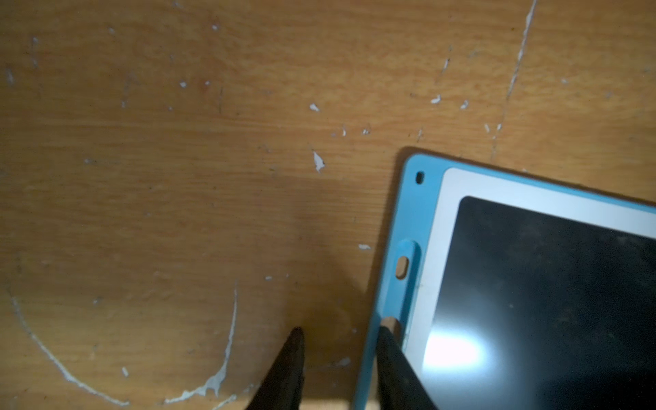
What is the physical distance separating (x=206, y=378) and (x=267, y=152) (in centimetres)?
9.2

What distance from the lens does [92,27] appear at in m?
0.091

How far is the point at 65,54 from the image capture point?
92 mm

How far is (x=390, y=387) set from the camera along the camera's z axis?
0.257 ft

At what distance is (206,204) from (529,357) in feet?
0.473

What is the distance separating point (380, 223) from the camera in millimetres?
94

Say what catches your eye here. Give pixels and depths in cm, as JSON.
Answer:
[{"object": "wooden tabletop", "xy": [178, 178], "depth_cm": 9.4}]

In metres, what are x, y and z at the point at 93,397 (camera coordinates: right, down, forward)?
(-0.103, 0.076, 0.097)

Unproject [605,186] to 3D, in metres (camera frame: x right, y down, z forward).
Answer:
(0.110, -0.008, 0.093)

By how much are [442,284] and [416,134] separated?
0.189 ft

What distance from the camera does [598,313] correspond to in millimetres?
93

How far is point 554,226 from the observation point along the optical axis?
9.2cm

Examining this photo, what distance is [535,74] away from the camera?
0.092m

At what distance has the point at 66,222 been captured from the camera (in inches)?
3.71

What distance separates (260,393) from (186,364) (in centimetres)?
5.6
